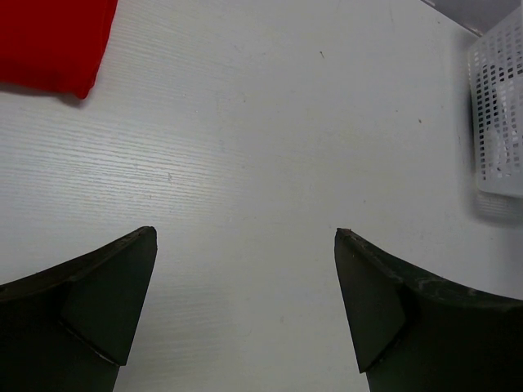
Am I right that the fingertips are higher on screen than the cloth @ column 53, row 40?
no
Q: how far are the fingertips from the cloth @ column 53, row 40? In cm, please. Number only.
21.9
